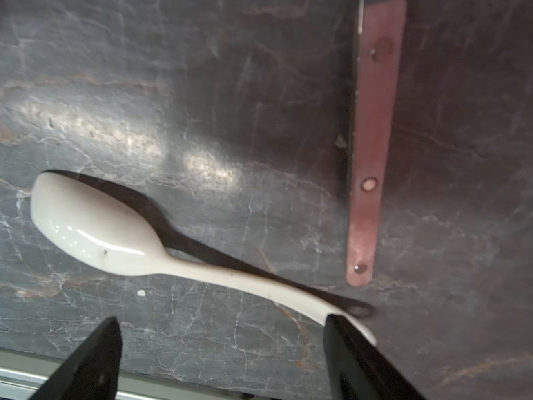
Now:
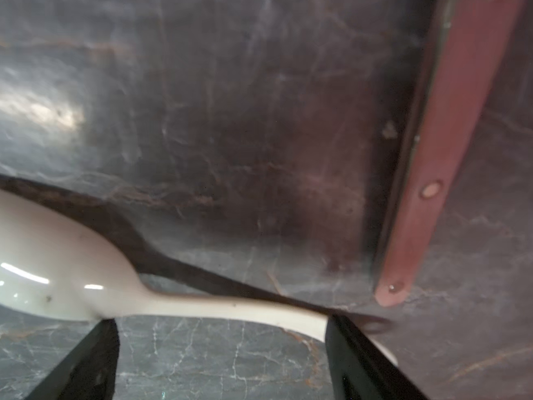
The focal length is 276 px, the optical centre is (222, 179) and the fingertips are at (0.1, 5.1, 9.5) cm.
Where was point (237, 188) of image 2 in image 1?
[234, 179]
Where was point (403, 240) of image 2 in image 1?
[357, 225]
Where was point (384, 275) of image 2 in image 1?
[349, 257]
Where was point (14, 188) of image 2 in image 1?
[89, 170]
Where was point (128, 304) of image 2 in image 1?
[154, 265]
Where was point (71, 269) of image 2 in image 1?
[118, 236]
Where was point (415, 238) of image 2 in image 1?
[366, 223]
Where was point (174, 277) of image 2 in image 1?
[187, 247]
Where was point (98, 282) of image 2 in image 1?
[135, 246]
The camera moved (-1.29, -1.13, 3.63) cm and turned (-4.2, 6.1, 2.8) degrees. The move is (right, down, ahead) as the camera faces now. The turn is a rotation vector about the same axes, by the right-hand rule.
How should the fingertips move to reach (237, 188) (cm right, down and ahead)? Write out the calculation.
In image 1: (234, 179)
Lens distortion: small
Without the rotation = (234, 179) rotated by (4.2, -6.1, -2.8) degrees = (204, 159)
Disparity in x = 204 - 237 = -33 px
Pixels from centre = 204 - 222 = -18 px
Depth = (focal length * move right - pixels from centre * move ahead) / disparity = (276 * (-1.29) - (-18) * 3.63) / (-33) = (-356.04 - (-65.34)) / (-33) = -290.7 / (-33) = 8.8 cm
Right of the camera = (x - centre x) * depth / focal length = (237 - 222) * 8.8 / 276 = 0.5 cm
Down from the camera = (y - centre y) * depth / focal length = (188 - 179) * 8.8 / 276 = 0.3 cm
From the fingertips = (right, down, depth) - fingertips = (0.5, 0.3, 8.8) - (0.1, 5.1, 9.5) = (0.4, -4.8, -0.7) cm
If I closed now, would that point be between the fingertips? no
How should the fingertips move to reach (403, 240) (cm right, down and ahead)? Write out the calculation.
In image 1: (357, 225)
Lens distortion: small
Without the rotation = (357, 225) rotated by (4.2, -6.1, -2.8) degrees = (323, 197)
Disparity in x = 323 - 403 = -80 px
Pixels from centre = 323 - 222 = 101 px
Depth = (focal length * move right - pixels from centre * move ahead) / disparity = (276 * (-1.29) - 101 * 3.63) / (-80) = (-356.04 - 366.63) / (-80) = -722.67 / (-80) = 9.0 cm
Right of the camera = (x - centre x) * depth / focal length = (403 - 222) * 9.0 / 276 = 5.9 cm
Down from the camera = (y - centre y) * depth / focal length = (240 - 179) * 9.0 / 276 = 2.0 cm
From the fingertips = (right, down, depth) - fingertips = (5.9, 2.0, 9.0) - (0.1, 5.1, 9.5) = (5.8, -3.1, -0.5) cm
If I closed now, would that point be between the fingertips? no
